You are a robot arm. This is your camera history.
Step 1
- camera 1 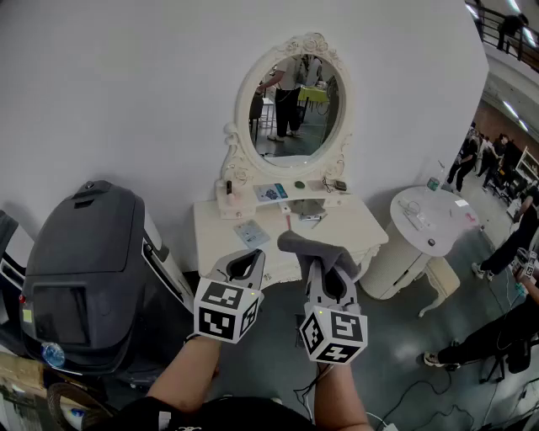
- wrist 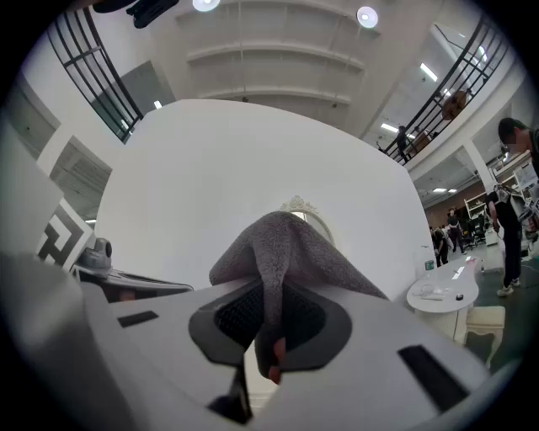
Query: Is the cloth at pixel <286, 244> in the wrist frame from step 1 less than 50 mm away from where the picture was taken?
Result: No.
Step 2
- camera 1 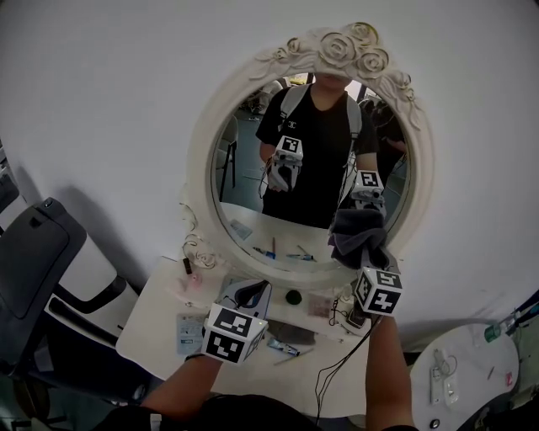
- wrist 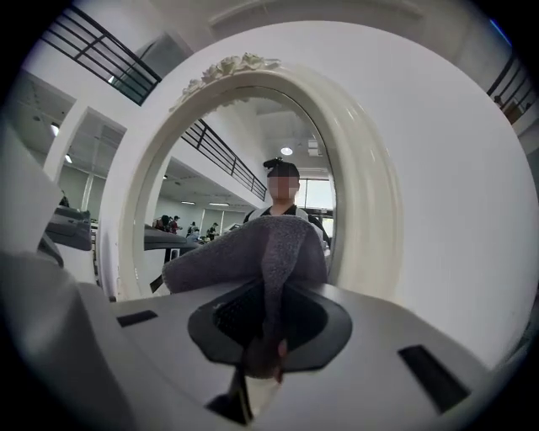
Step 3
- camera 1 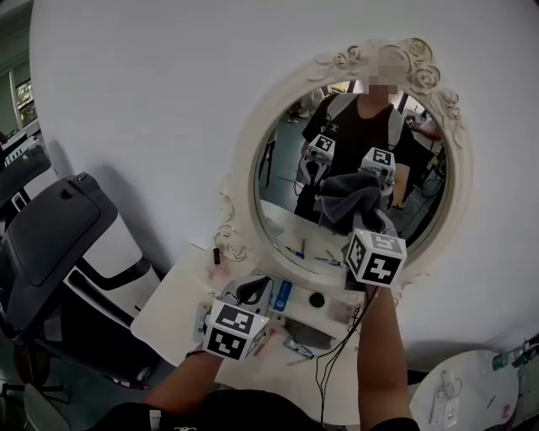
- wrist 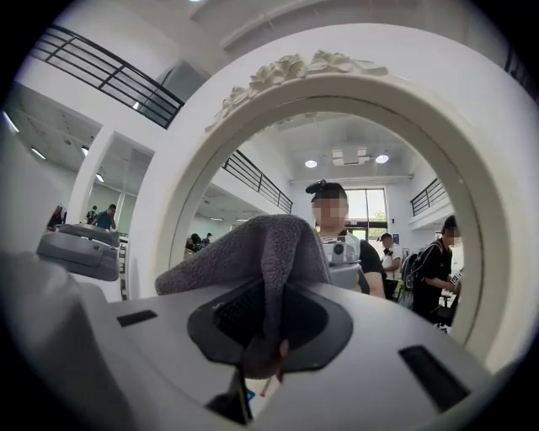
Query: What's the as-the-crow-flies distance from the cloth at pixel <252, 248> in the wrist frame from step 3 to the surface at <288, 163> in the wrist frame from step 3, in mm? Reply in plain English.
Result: 6024 mm or so.
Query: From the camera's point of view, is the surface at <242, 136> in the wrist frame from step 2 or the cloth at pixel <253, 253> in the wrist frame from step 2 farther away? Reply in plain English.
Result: The farther one is the surface at <242, 136> in the wrist frame from step 2.
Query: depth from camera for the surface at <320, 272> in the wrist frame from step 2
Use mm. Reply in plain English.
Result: About 96 mm from the camera.
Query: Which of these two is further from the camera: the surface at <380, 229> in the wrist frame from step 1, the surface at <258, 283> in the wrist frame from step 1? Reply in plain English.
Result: The surface at <380, 229> in the wrist frame from step 1.
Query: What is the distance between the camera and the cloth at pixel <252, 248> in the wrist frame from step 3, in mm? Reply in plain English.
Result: It's roughly 102 mm from the lens.
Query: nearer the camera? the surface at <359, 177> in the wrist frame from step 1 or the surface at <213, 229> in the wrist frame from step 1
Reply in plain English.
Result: It looks like the surface at <213, 229> in the wrist frame from step 1 is nearer.
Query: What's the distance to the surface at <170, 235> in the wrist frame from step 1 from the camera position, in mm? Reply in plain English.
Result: It's 731 mm away.
